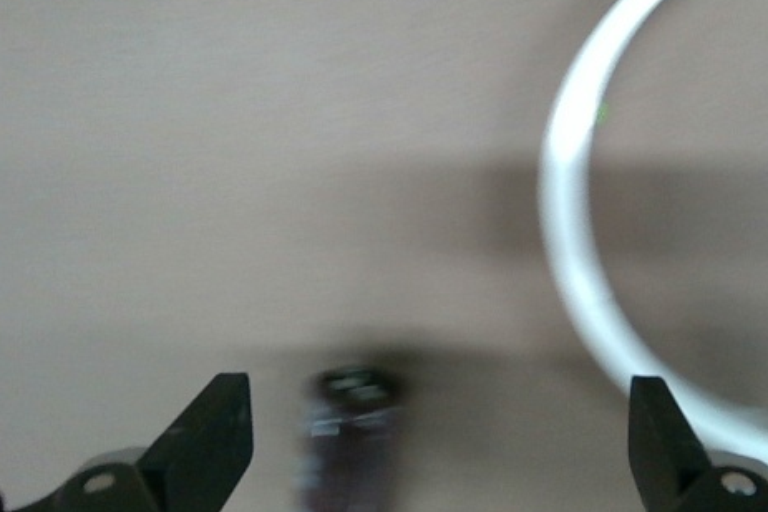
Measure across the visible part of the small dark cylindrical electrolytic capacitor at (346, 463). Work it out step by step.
Physical span ≈ 2.6 cm
Edges: (305, 459), (390, 469)
Span in pixels = √((390 - 305)² + (469 - 459)²) = 86 px
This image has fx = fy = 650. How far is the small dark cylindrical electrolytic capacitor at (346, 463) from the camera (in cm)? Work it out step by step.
Distance = focal length · physical span / span in pixels = 650 · 2.6 / 86 = 19.7 cm
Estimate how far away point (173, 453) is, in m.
0.116
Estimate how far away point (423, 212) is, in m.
0.208
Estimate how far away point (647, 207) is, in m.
0.206
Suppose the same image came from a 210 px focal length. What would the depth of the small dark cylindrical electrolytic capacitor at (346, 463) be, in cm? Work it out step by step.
Distance = focal length · physical span / span in pixels = 210 · 2.6 / 86 = 6.3 cm
